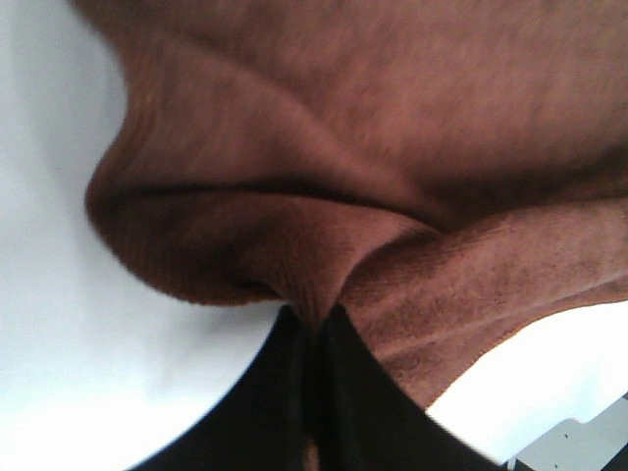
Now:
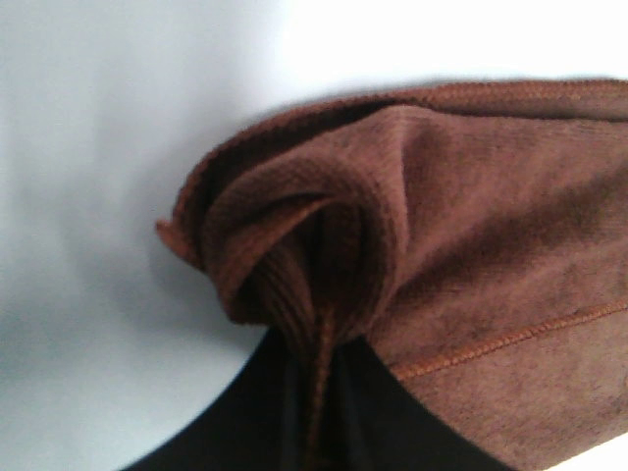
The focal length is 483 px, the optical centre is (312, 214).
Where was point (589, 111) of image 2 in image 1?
out of view
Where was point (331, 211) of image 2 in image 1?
moved
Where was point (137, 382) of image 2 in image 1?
out of view
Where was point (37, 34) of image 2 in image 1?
out of view
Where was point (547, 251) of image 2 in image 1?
out of view
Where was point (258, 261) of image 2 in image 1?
moved
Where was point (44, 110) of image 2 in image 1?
out of view
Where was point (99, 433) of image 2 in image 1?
out of view
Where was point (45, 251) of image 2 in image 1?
out of view
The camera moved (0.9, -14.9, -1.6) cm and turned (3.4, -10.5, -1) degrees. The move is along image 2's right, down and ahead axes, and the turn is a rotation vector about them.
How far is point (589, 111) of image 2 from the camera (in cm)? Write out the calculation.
Match in image 1: out of view, so can't triangulate
Estimated depth ≈ 15.0 cm
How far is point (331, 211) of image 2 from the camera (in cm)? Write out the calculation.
Match in image 1: it moved, so can't triangulate
Estimated depth ≈ 10.9 cm
